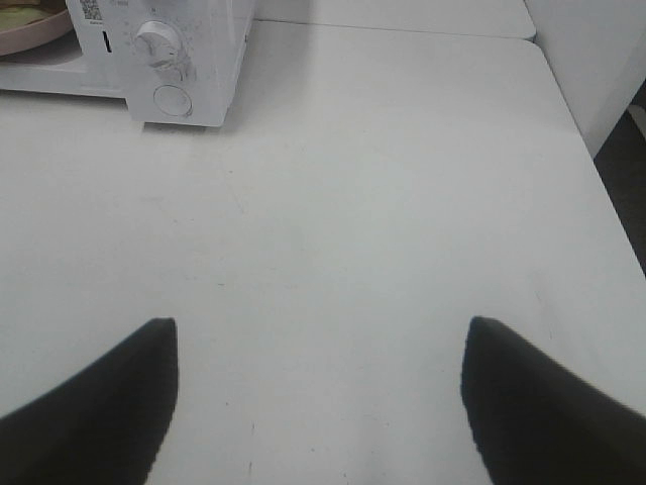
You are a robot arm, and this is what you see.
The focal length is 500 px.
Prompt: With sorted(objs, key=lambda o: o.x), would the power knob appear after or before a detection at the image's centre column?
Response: before

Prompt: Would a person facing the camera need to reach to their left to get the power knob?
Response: no

